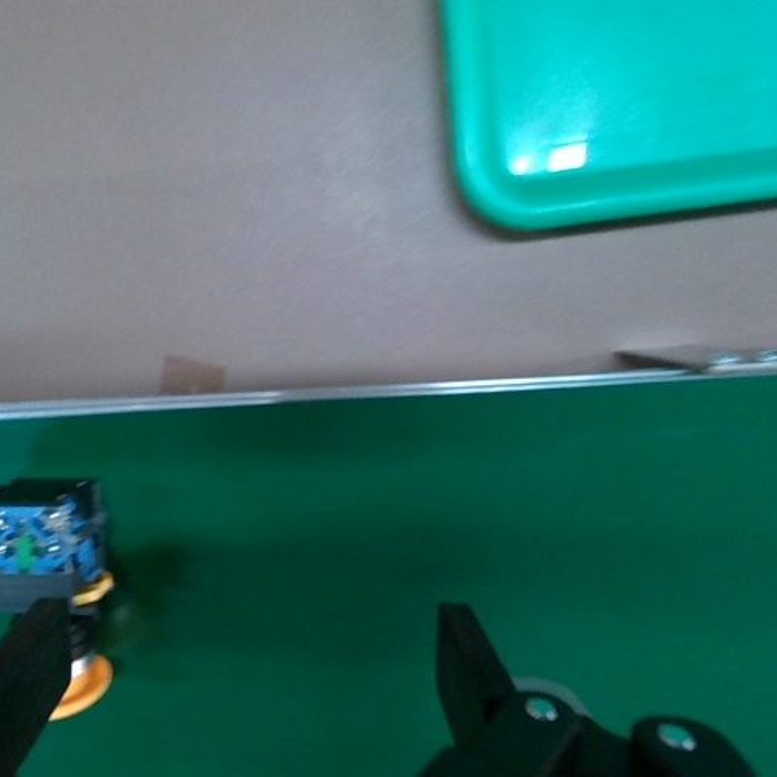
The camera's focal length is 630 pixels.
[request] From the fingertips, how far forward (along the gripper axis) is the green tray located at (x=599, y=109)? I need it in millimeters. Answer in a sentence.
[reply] The gripper's remaining advance to be level with the green tray located at (x=599, y=109) is 109 mm.
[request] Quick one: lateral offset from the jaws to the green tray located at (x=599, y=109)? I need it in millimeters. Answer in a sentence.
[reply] Lining my fingers up with the green tray located at (x=599, y=109) takes a sideways move of 134 mm right.
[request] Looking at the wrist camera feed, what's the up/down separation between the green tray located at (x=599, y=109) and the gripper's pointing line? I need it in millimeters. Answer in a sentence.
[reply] The gripper's vertical error to the green tray located at (x=599, y=109), expressed in its own frame, is 163 mm up.
